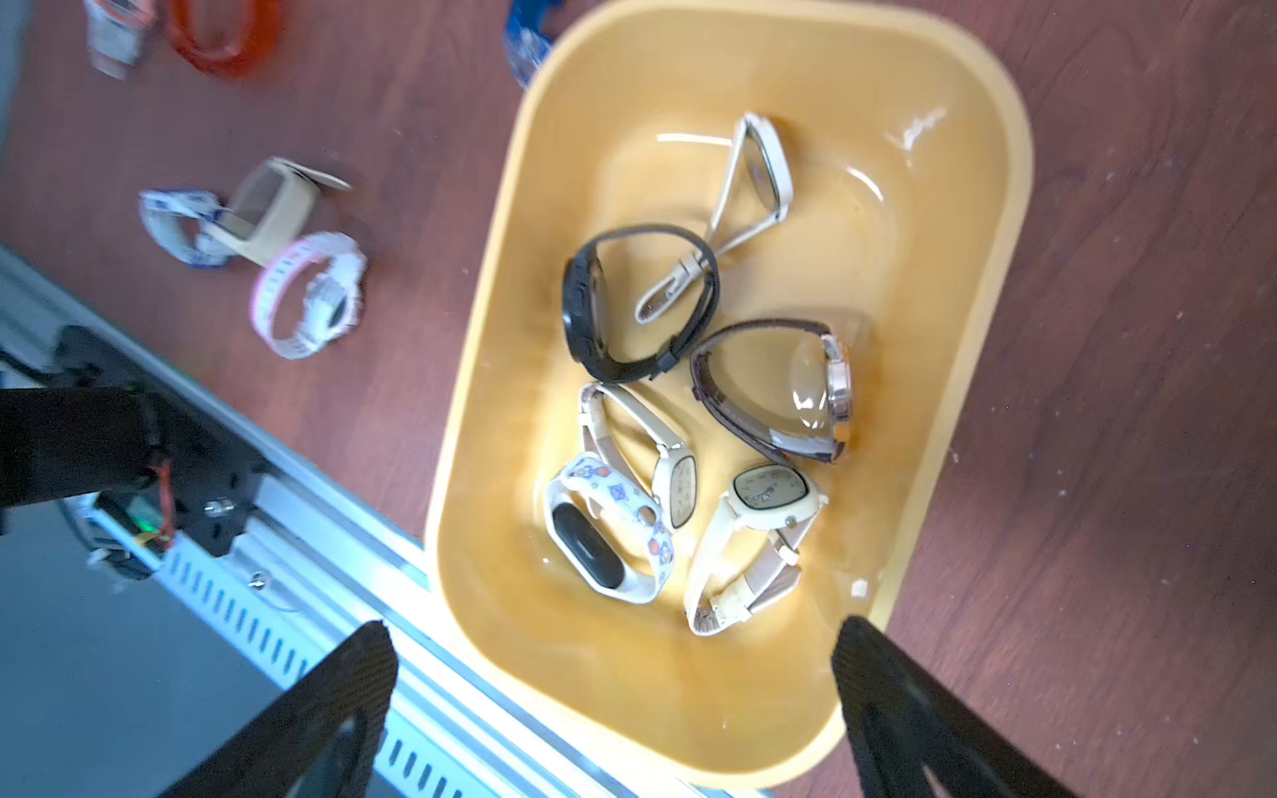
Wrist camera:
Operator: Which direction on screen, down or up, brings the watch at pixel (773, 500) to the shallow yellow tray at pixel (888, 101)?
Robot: up
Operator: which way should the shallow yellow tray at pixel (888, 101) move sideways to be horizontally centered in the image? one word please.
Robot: left
